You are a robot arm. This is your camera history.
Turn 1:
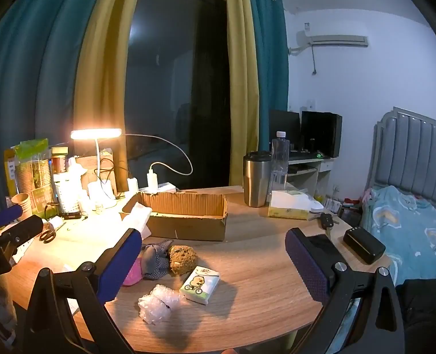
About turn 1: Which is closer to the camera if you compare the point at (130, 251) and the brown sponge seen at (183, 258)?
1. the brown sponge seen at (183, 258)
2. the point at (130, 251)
2
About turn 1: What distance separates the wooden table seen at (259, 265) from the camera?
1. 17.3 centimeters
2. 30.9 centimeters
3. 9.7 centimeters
2
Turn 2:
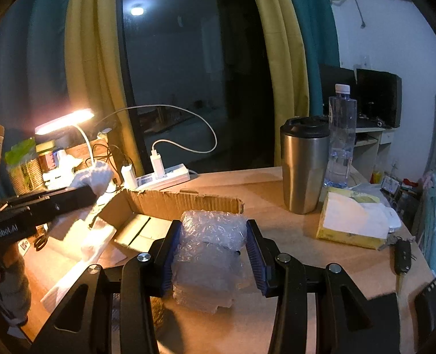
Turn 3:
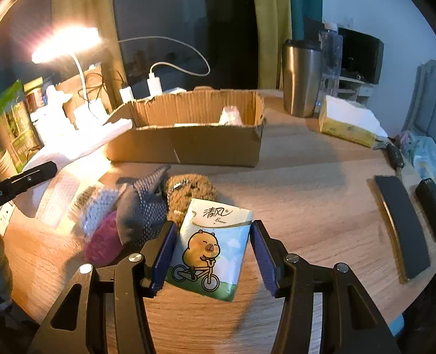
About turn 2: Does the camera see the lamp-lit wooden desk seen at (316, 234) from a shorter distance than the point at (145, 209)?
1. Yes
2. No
1
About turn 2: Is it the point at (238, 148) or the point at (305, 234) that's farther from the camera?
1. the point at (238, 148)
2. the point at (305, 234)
1
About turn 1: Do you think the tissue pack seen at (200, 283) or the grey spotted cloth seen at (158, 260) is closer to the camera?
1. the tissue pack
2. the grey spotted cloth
1
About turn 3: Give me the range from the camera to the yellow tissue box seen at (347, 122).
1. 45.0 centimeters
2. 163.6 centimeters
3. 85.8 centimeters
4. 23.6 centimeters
4
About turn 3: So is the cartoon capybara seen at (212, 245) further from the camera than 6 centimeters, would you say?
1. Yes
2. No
1
